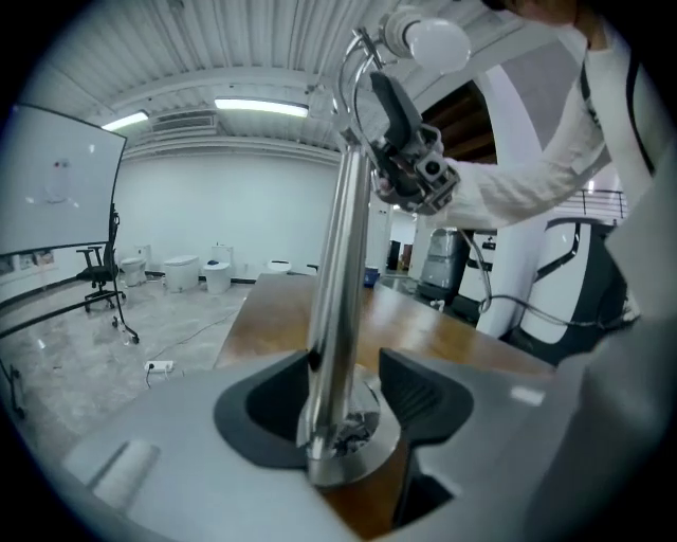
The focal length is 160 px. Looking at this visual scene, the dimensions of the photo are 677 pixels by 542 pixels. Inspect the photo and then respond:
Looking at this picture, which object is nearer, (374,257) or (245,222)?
(245,222)

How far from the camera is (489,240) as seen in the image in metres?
1.270

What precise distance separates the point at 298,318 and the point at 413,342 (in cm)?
24.7

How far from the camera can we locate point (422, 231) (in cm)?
349.2

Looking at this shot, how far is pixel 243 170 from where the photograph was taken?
222.4cm

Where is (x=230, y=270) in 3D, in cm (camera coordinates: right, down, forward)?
(-181.5, -0.1, 229.7)

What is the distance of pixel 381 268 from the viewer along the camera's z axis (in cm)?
354.5

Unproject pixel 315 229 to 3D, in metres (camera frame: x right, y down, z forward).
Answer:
(-0.469, -0.759, 2.850)

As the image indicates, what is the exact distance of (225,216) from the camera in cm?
229.1

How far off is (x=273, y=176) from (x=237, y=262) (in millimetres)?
1624

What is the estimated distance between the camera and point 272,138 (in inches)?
86.69

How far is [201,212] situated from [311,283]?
113.94 inches

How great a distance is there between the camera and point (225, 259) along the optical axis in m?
2.274

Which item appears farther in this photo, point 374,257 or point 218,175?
point 374,257

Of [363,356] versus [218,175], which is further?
[218,175]

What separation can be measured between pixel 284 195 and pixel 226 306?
199.3 centimetres

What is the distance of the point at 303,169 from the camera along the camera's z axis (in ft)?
8.337

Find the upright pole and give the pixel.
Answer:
(336, 265)
